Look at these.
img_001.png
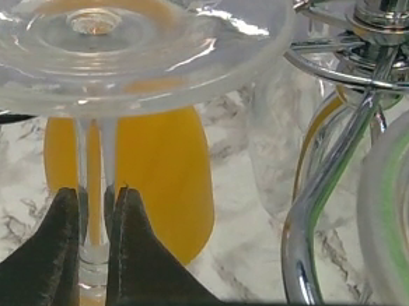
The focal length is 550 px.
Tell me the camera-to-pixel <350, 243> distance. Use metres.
0.53
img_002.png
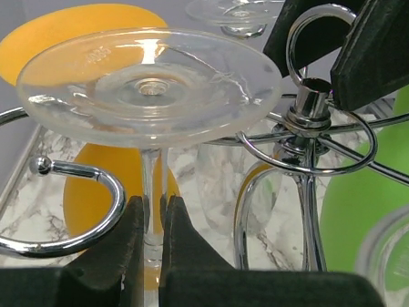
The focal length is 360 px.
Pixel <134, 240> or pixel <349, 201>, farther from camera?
pixel <349, 201>
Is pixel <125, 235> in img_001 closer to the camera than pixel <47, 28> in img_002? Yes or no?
yes
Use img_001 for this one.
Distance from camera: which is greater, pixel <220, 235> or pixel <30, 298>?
pixel <220, 235>
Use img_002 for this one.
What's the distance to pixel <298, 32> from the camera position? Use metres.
0.14
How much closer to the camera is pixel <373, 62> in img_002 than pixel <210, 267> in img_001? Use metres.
0.38
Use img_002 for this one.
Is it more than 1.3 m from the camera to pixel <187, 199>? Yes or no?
no
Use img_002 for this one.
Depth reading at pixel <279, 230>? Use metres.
0.53
